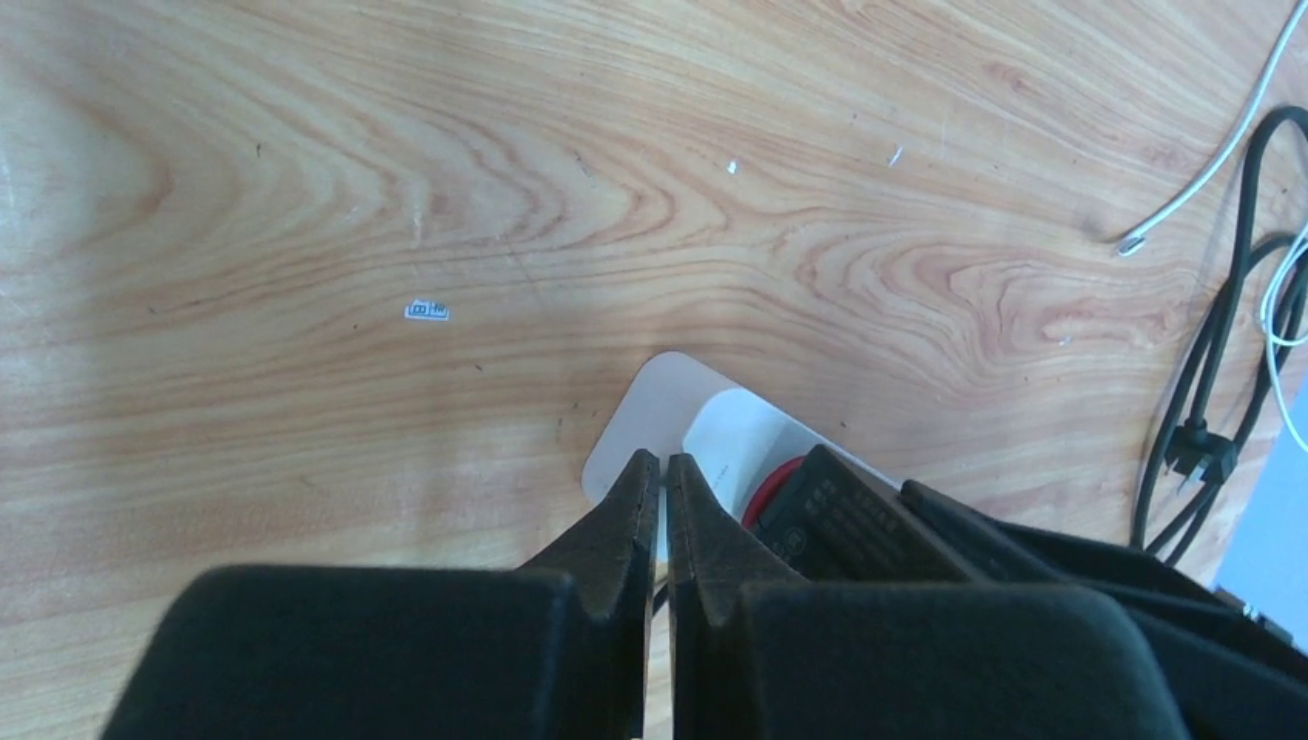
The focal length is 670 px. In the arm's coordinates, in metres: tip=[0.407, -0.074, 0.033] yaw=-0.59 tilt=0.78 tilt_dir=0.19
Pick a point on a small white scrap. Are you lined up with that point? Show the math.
Small white scrap: at (424, 309)
Going straight down, the gripper lands at: (609, 422)
Gap right in the image: about -0.042 m
Gap up in the image: about 0.034 m
Image right, in the arm's axes = (cos(yaw), sin(yaw)) = (cos(-0.59), sin(-0.59)) = (0.831, -0.556)
Image up, in the arm's axes = (-sin(yaw), cos(yaw)) = (0.556, 0.831)
Move = gap right * image right + gap up * image up = -0.042 * (0.831, -0.556) + 0.034 * (0.556, 0.831) = (-0.016, 0.052) m
Target = tip + move = (0.407, -0.074) + (-0.016, 0.052) = (0.391, -0.022) m
Length of the move = sqrt((-0.016)^2 + 0.052^2) = 0.054 m
Lined up (within 0.02 m)? 0.054 >= 0.02, so no
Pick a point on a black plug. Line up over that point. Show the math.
Black plug: at (1200, 450)
Going straight down, the gripper lands at: (609, 422)
Gap right in the image: about 0.422 m
Gap up in the image: about -0.117 m
Image right, in the arm's axes = (cos(yaw), sin(yaw)) = (cos(-0.59), sin(-0.59)) = (0.831, -0.556)
Image up, in the arm's axes = (-sin(yaw), cos(yaw)) = (0.556, 0.831)
Move = gap right * image right + gap up * image up = 0.422 * (0.831, -0.556) + (-0.117) * (0.556, 0.831) = (0.286, -0.332) m
Target = tip + move = (0.407, -0.074) + (0.286, -0.332) = (0.693, -0.406) m
Length of the move = sqrt(0.286^2 + (-0.332)^2) = 0.438 m
Lined up to begin with (within 0.02 m)? 0.438 >= 0.02, so no
